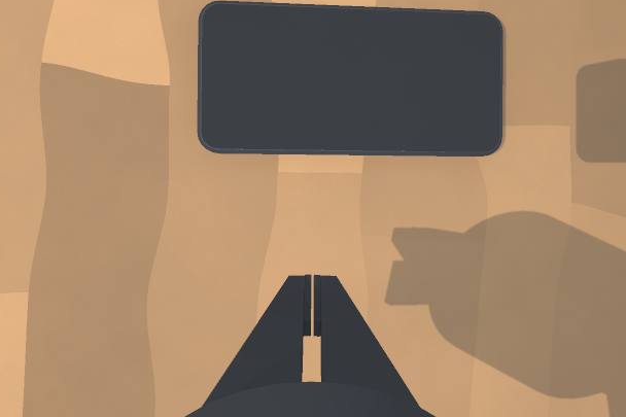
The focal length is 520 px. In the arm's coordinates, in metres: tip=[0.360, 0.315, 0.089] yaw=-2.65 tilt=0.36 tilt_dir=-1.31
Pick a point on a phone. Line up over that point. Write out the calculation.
Phone: at (348, 80)
Where the gripper would land: (298, 246)
Gap right in the image ≈ 0.022 m
Gap up in the image ≈ 0.078 m
Image right, in the arm's axes = (cos(yaw), sin(yaw)) = (cos(-2.65), sin(-2.65)) = (-0.882, -0.472)
Image up, in the arm's axes = (-sin(yaw), cos(yaw)) = (0.472, -0.882)
Move = gap right * image right + gap up * image up = 0.022 * (-0.882, -0.472) + 0.078 * (0.472, -0.882) = (0.017, -0.079) m
New position = tip + move = (0.360, 0.315) + (0.017, -0.079) = (0.377, 0.236) m
Distance to move = sqrt(0.017^2 + (-0.079)^2) = 0.081 m
Already lined up (within 0.02 m)? 0.081 >= 0.02, so no
